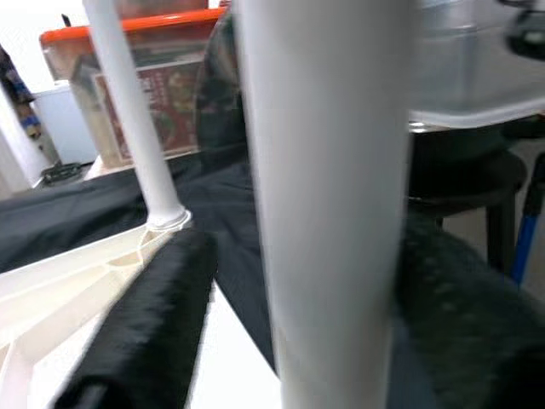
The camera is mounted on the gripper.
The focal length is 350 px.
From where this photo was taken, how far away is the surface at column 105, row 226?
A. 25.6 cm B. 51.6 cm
B. 51.6 cm
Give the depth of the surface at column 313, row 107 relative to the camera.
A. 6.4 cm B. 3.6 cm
A. 6.4 cm
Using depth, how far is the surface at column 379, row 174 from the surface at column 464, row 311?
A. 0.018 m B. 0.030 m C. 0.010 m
B. 0.030 m
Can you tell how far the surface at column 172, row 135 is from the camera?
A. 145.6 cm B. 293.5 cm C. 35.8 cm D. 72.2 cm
D. 72.2 cm
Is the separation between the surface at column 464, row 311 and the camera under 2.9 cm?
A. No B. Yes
A. No
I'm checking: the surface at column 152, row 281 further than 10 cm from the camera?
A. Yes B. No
B. No
